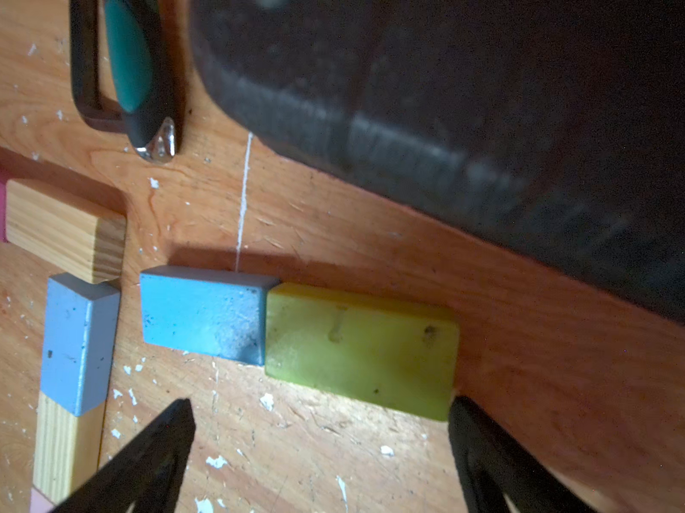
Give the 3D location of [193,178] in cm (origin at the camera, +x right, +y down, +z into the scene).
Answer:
(-6.3, -3.1, 11.7)

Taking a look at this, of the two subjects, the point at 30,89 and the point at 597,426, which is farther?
the point at 30,89

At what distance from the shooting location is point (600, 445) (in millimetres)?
94

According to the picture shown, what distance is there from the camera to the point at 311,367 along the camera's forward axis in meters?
0.10

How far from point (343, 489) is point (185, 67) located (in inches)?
6.76

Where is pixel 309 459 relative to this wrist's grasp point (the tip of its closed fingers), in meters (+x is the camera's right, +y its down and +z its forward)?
(-0.008, 0.031, 0.025)

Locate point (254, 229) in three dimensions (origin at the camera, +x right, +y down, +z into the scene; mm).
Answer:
(-36, -10, 113)

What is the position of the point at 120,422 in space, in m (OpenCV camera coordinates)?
(-0.121, 0.084, 0.150)

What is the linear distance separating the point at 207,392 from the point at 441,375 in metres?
0.10

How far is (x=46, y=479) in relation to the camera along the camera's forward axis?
0.15 m

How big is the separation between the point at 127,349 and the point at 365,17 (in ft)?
0.56

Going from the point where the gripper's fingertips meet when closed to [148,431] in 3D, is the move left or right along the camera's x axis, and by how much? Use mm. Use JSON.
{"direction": "left", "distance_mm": 46}

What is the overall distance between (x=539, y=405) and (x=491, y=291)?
0.04 m

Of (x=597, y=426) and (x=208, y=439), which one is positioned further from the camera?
(x=208, y=439)

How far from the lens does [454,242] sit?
9.6 centimetres

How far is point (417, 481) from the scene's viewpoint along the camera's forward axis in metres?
0.11

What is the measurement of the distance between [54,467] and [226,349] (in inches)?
5.39

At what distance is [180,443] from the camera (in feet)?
0.29

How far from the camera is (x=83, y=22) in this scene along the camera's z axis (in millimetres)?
113

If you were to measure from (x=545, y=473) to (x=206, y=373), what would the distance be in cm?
12.4

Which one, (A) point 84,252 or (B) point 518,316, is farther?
(A) point 84,252

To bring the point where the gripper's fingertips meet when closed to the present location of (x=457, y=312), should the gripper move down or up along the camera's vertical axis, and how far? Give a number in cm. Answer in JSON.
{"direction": "up", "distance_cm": 3.1}

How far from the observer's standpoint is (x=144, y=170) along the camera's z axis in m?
0.12

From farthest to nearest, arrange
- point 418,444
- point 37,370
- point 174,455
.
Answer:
point 37,370
point 418,444
point 174,455

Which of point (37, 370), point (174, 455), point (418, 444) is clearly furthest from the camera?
point (37, 370)

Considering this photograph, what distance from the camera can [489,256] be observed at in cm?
9.4

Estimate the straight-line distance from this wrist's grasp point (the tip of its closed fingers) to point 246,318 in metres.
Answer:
0.04
